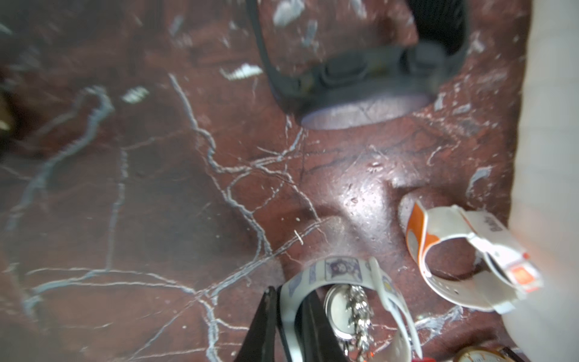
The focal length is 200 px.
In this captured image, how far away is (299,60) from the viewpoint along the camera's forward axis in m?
0.086

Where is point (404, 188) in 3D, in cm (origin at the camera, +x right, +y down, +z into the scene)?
(5.8, 0.4, 10.2)

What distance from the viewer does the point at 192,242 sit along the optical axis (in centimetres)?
11.0

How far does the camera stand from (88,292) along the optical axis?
0.118 metres

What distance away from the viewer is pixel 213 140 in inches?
3.73

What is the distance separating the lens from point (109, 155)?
96 millimetres

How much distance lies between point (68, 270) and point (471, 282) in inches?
9.07

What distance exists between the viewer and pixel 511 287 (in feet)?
0.331

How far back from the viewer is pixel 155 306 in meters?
0.122

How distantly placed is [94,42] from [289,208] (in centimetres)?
10.7

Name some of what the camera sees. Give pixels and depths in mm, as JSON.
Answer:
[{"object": "white-and-orange watch", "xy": [464, 251], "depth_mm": 114}, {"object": "white watch", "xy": [336, 271], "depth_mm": 86}]

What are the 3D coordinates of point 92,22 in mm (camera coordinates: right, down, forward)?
(-79, -59, 81)

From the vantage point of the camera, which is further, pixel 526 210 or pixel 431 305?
pixel 431 305

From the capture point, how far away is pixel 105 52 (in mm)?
84

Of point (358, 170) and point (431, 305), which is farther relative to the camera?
point (431, 305)

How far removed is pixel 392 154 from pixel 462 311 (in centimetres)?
10.9

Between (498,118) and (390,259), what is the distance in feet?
0.269
